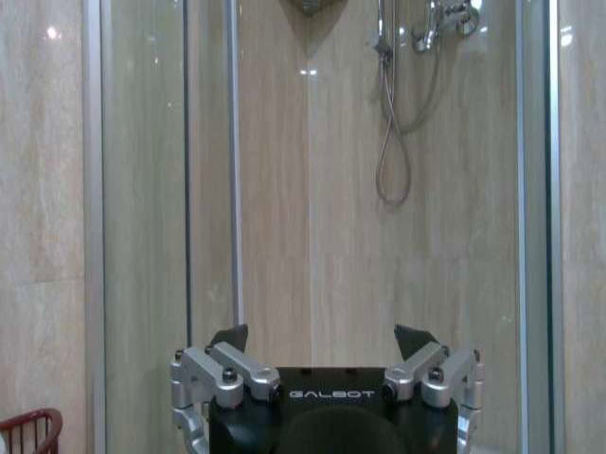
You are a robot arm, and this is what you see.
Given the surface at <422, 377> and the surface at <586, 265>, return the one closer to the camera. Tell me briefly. Pretty sure it's the surface at <422, 377>.
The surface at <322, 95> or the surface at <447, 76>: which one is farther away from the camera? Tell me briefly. The surface at <322, 95>.
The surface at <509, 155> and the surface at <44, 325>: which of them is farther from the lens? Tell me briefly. I'd go with the surface at <509, 155>.
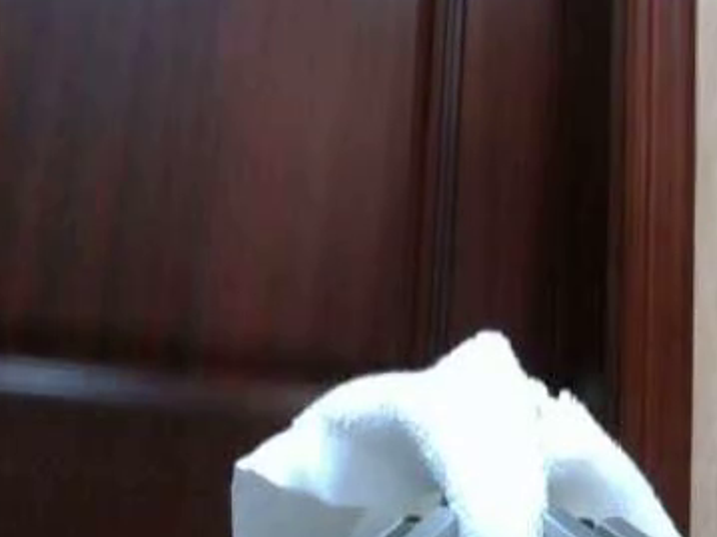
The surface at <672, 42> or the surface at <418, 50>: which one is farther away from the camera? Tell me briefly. The surface at <418, 50>.
